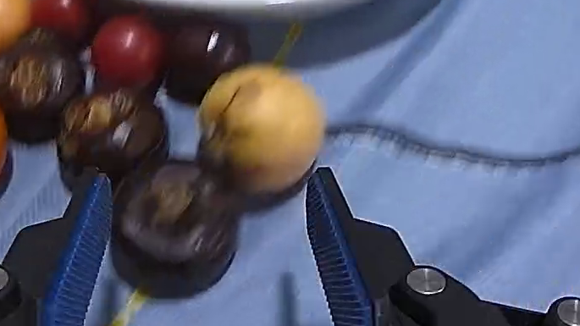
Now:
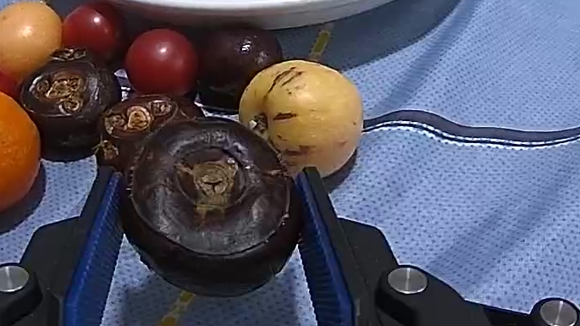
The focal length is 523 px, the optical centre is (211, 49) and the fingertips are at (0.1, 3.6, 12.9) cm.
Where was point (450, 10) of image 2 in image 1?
[431, 9]
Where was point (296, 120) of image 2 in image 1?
[251, 140]
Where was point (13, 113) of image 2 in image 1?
out of view
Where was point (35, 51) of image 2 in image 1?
[3, 31]
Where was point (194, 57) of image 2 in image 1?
[160, 47]
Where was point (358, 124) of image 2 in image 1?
[317, 140]
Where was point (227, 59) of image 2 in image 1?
[193, 53]
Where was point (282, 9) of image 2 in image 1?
[254, 4]
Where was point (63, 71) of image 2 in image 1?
[28, 56]
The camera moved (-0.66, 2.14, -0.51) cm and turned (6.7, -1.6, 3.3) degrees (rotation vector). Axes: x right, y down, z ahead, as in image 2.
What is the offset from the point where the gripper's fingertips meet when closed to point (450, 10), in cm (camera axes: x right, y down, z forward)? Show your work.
Match in image 1: (431, 9)
Lens distortion: significant, but it mostly cancels in the depth
Without the rotation = (431, 9) rotated by (-6.7, 1.6, -3.3) degrees = (447, 57)
Parallax in y = 57 - 10 = 47 px
Pixels from centre = 57 - 49 = 8 px
Depth = (focal length · move down - pixels from centre · move ahead) / parallax = (523 · 2.14 - 8 · (-0.51)) / 47 = (1119.22 - (-4.08)) / 47 = 1123.3 / 47 = 23.9 cm
Right of the camera ≈ 11.8 cm
Down from the camera ≈ -1.9 cm
From the fingertips = (right, down, depth) - fingertips = (11.8, -1.9, 23.9) - (0.1, 3.6, 12.9) = (11.7, -5.5, 11.0) cm
If I closed now, would that point be between the fingertips? no
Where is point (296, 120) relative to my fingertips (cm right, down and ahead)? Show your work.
Match in image 1: (251, 140)
Lens distortion: small
Without the rotation = (251, 140) rotated by (-6.7, 1.6, -3.3) degrees = (274, 202)
Parallax in y = 202 - 120 = 82 px
Pixels from centre = 202 - 49 = 153 px
Depth = (focal length · move down - pixels from centre · move ahead) / parallax = (523 · 2.14 - 153 · (-0.51)) / 82 = (1119.22 - (-78.03)) / 82 = 1197.25 / 82 = 14.6 cm
Right of the camera = (x - centre x) · depth / focal length = (296 - 211) · 14.6 / 523 = 2.4 cm
Down from the camera = (y - centre y) · depth / focal length = (120 - 49) · 14.6 / 523 = 2.0 cm
From the fingertips = (right, down, depth) - fingertips = (2.4, 2.0, 14.6) - (0.1, 3.6, 12.9) = (2.3, -1.6, 1.7) cm
If I closed now, would that point be between the fingertips? no
